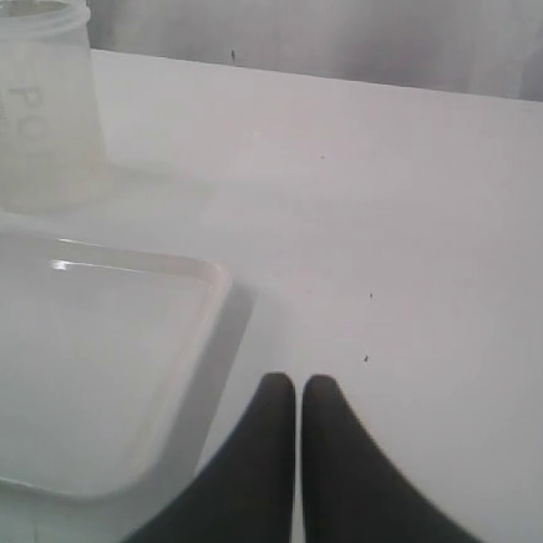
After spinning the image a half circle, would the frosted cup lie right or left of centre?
Right.

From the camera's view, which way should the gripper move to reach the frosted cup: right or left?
Left.

